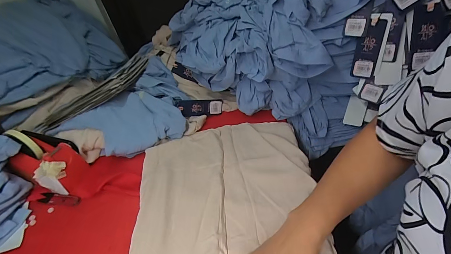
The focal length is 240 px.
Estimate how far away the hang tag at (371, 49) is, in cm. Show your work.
Edge pixels: (378, 19), (363, 78)
True size ≈ 12.5 cm
Size in pixels = √((378 - 363)² + (78 - 19)²) = 61 px
Distance = focal length · true size / size in pixels = 240 · 12.5 / 61 = 49.2 cm
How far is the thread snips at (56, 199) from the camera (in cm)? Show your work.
Edge pixels: (38, 199), (78, 203)
True size ≈ 8.8 cm
Size in pixels = √((78 - 38)² + (203 - 199)²) = 40 px
Distance = focal length · true size / size in pixels = 240 · 8.8 / 40 = 52.8 cm
